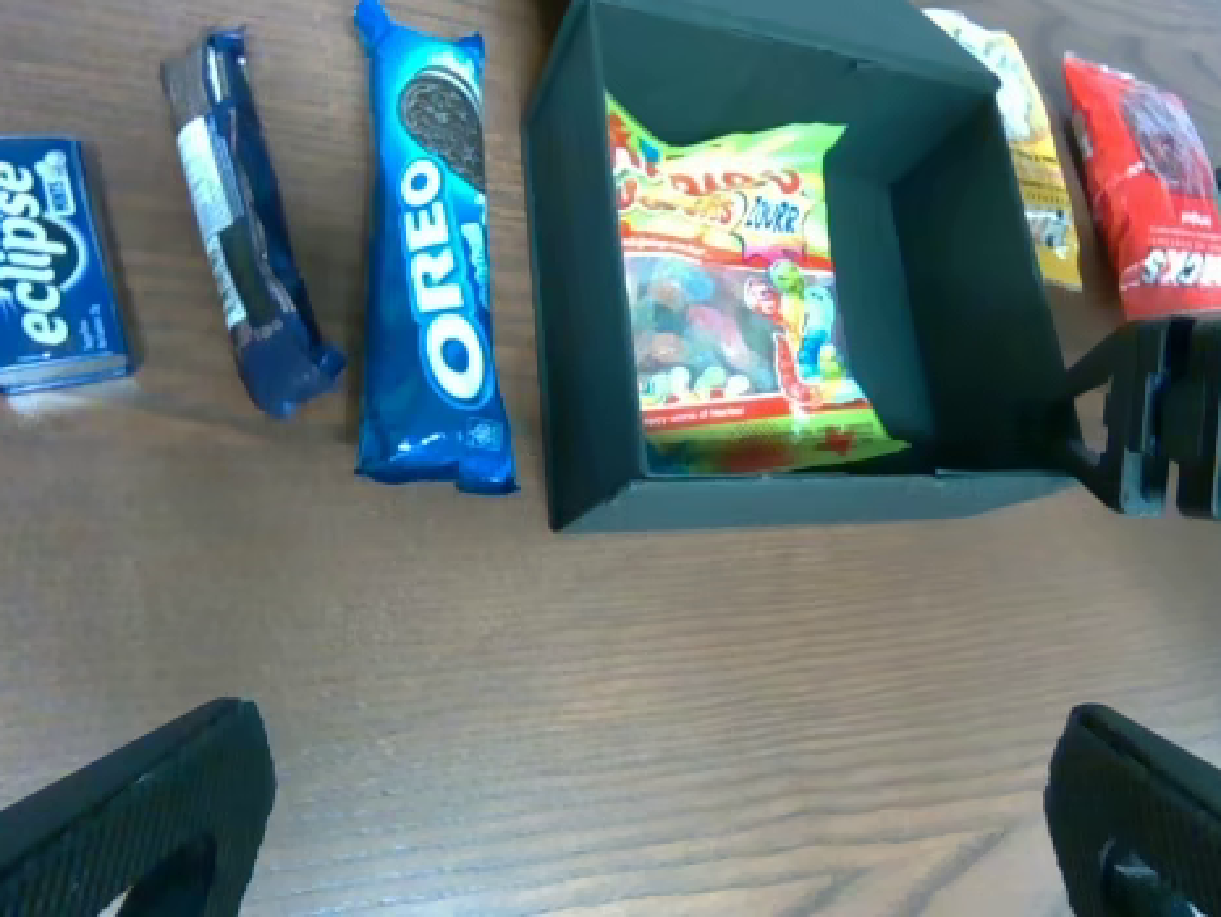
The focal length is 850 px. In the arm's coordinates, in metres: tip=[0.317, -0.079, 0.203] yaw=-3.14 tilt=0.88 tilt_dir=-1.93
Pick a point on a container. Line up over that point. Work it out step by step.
Container: at (808, 493)
Where the gripper would land: (387, 748)
Gap right in the picture ≈ 0.123 m
Gap up in the picture ≈ 0.085 m
Picture right, in the arm's axes = (cos(yaw), sin(yaw)) = (cos(-3.14), sin(-3.14)) = (-1.000, -0.002)
Picture up, in the arm's axes = (-sin(yaw), cos(yaw)) = (0.002, -1.000)
Move = gap right · picture right + gap up · picture up = 0.123 · (-1.000, -0.002) + 0.085 · (0.002, -1.000) = (-0.123, -0.085) m
New position = tip + move = (0.317, -0.079) + (-0.123, -0.085) = (0.194, -0.164) m
Distance to move = √((-0.123)² + (-0.085)²) = 0.150 m
Lined up before the move (within 0.02 m)? 0.150 ≥ 0.02, so no
